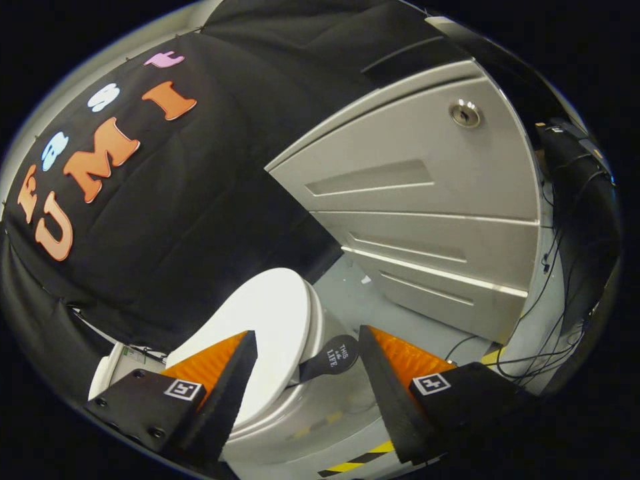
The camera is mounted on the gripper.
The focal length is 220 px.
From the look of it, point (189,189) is 83.3 cm from the camera.
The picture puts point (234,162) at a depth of 90.4 cm.
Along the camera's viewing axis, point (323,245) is 131.7 cm out.
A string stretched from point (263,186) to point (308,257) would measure 54.3 cm.
